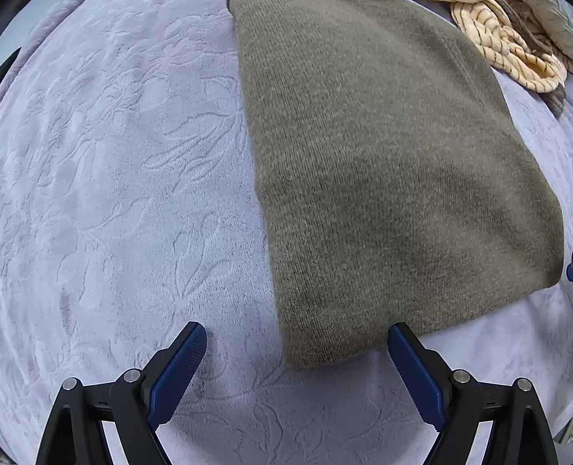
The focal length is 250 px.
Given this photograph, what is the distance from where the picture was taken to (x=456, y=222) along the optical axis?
0.113 metres

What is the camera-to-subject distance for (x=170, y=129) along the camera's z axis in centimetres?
14.1

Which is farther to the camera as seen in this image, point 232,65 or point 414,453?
point 232,65

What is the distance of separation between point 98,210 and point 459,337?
0.250 m

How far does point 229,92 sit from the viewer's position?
148 mm

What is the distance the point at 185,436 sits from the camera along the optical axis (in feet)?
0.339

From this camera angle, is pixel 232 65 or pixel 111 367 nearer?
pixel 111 367

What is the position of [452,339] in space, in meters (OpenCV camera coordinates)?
(0.104, 0.065, 0.119)

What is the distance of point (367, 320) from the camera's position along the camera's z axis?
0.112 meters

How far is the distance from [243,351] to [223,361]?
0.013 metres

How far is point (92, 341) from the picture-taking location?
0.376 feet

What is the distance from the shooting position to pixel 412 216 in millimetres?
108

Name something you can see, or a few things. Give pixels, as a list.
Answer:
- folded olive knit sweater (379,163)

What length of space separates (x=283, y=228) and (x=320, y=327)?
5.0cm

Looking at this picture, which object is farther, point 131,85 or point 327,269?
point 131,85

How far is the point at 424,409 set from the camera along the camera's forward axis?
0.059 metres

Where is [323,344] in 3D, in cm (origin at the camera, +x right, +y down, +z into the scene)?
(1.8, 5.4, 11.1)

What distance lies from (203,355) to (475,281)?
159 millimetres
